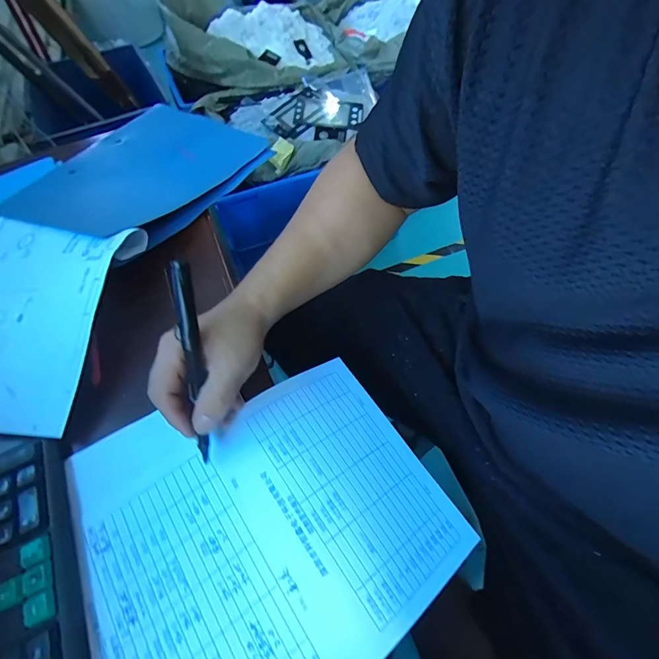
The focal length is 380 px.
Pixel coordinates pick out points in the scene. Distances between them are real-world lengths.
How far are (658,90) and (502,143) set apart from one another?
7.9cm

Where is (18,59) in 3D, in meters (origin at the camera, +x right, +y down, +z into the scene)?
(-1.017, -0.883, 1.246)

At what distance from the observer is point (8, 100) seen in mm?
1150

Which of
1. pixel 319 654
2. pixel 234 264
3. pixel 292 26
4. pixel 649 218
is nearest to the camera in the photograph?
pixel 649 218

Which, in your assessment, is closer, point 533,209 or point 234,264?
point 533,209

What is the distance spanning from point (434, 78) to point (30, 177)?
2.091 feet

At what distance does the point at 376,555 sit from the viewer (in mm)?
292

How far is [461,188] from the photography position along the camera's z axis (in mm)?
265

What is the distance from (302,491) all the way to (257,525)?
0.042 m

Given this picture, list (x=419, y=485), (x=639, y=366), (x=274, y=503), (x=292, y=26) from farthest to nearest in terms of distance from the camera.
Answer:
(x=292, y=26)
(x=419, y=485)
(x=274, y=503)
(x=639, y=366)

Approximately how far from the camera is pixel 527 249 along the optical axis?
0.236m

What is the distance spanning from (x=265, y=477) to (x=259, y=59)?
52.19 inches

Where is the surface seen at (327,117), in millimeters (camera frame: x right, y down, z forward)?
(-5, -603, 1081)

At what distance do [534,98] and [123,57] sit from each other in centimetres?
163.9

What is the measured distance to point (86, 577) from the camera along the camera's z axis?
0.284m

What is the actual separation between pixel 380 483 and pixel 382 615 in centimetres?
9.3

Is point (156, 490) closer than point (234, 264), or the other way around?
point (156, 490)

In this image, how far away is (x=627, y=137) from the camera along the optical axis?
0.164 metres

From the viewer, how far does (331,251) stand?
0.370 meters

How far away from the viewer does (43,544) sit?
286 millimetres

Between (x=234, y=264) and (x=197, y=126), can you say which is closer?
(x=197, y=126)

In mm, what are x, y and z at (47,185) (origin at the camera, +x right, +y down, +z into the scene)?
(-387, -198, 523)

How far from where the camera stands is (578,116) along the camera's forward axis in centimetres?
18.6
